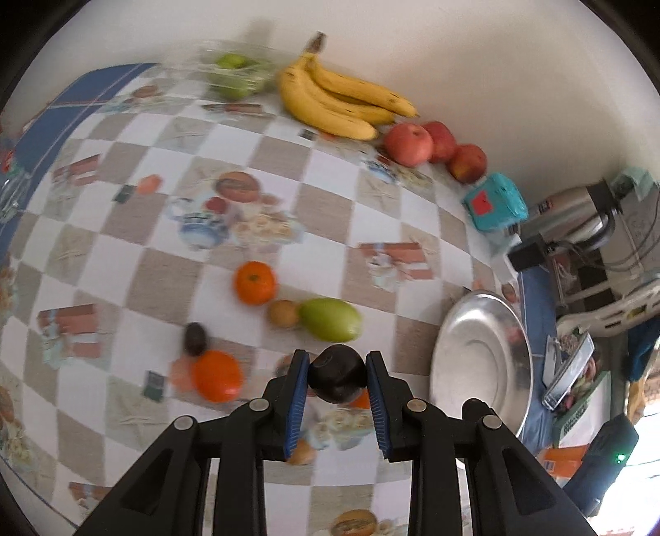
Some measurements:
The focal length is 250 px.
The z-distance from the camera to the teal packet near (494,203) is 33.0 centimeters.
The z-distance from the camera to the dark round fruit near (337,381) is 10.8 centimeters.
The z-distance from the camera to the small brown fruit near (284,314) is 20.3 centimeters.
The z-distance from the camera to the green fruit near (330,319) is 20.4 centimeters.
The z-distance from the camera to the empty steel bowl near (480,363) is 29.9 centimeters.
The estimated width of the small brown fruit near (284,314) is 2.6 centimeters.
